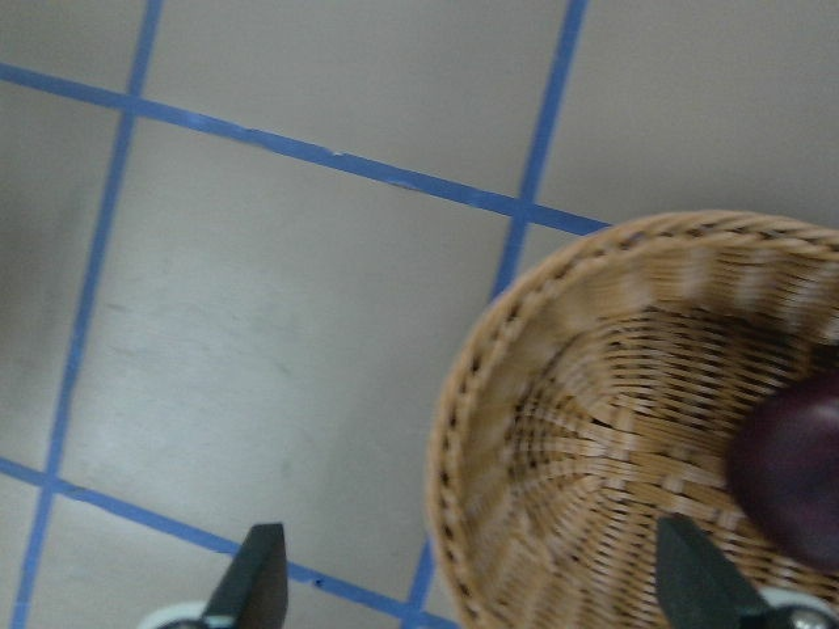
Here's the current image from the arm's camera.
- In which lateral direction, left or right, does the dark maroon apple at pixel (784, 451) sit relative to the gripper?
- right
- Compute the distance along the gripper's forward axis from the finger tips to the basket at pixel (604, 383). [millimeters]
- 157 mm
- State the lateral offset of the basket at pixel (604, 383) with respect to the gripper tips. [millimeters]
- 82 mm right
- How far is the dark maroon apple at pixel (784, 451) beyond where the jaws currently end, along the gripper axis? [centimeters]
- 11.2 cm
